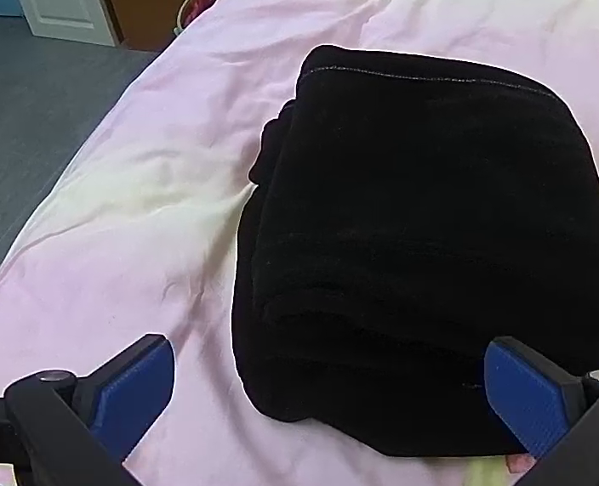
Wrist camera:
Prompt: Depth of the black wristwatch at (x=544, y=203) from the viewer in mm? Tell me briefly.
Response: I don't see any black wristwatch in this image.

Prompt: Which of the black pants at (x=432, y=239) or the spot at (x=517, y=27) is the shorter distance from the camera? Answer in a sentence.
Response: Comparing how far the black pants at (x=432, y=239) and the spot at (x=517, y=27) are from the camera, the nearer is the black pants at (x=432, y=239).

